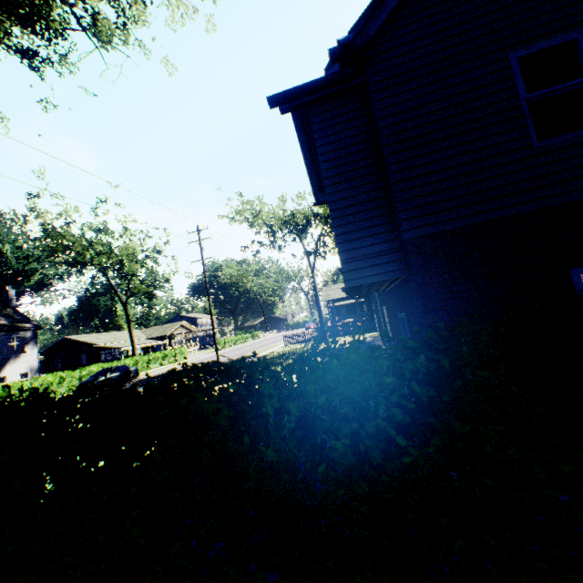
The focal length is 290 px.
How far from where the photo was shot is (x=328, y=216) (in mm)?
29719

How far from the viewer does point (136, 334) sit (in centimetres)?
5516

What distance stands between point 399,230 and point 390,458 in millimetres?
4324

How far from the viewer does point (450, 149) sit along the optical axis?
15.5 feet

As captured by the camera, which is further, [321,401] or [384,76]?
[384,76]

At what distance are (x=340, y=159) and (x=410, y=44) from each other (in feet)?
6.89

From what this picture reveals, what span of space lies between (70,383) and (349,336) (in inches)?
1008

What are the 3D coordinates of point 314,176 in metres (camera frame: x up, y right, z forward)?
(3.88, 0.78, 9.81)

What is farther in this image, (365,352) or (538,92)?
(538,92)

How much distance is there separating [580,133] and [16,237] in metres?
77.8

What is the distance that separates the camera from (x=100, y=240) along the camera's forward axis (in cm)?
3447

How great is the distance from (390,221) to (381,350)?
4306 millimetres

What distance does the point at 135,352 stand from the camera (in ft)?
122

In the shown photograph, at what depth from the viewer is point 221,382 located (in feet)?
9.07

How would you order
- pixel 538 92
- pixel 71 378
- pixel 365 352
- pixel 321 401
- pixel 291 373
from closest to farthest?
pixel 321 401 < pixel 365 352 < pixel 291 373 < pixel 538 92 < pixel 71 378

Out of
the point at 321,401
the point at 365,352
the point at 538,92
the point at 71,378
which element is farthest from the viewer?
the point at 71,378

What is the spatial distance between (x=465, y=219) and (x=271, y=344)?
36752 millimetres

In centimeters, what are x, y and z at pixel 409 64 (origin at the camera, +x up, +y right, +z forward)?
(386, 201, 496)

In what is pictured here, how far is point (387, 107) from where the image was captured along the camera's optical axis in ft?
16.4

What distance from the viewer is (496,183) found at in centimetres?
454

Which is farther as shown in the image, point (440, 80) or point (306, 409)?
point (440, 80)

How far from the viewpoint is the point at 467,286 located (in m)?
4.55

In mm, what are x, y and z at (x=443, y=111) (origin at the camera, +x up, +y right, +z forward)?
(2953, 2490, 4785)
